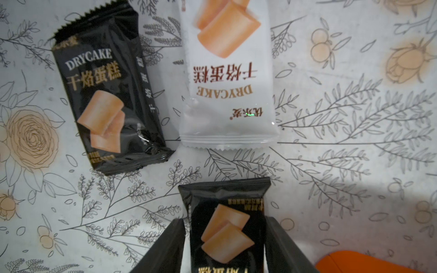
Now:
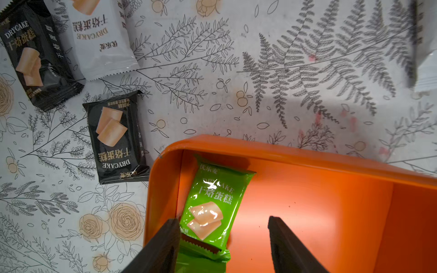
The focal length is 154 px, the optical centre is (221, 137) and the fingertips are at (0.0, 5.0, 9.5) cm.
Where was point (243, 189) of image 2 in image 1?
out of view
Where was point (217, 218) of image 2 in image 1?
out of view
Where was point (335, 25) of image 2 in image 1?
out of view
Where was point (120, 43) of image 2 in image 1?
[267, 112]
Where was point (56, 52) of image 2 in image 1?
[149, 104]
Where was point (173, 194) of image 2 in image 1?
out of view
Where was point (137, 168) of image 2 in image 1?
out of view
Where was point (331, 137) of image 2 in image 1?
out of view
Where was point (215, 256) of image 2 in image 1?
out of view
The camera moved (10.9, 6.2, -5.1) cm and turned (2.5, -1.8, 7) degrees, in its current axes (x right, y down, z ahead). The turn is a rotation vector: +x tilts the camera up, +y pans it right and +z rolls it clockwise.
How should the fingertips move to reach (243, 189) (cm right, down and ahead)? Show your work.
Same point in image 1: out of view, so can't triangulate
Estimated depth ≈ 12.8 cm
Right of the camera ≈ 1.9 cm
Down from the camera ≈ 4.0 cm
From the fingertips = (right, down, depth) − fingertips = (1.9, 4.0, 12.8) − (0.0, 5.0, 9.5) = (1.9, -1.0, 3.3) cm
Between the fingers? no
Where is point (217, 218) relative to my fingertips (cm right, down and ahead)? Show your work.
Same point in image 1: out of view, so can't triangulate
Estimated depth ≈ 12.8 cm
Right of the camera ≈ -0.3 cm
Down from the camera ≈ 6.3 cm
From the fingertips = (right, down, depth) − fingertips = (-0.3, 6.3, 12.8) − (0.0, 5.0, 9.5) = (-0.3, 1.3, 3.3) cm
Between the fingers? no
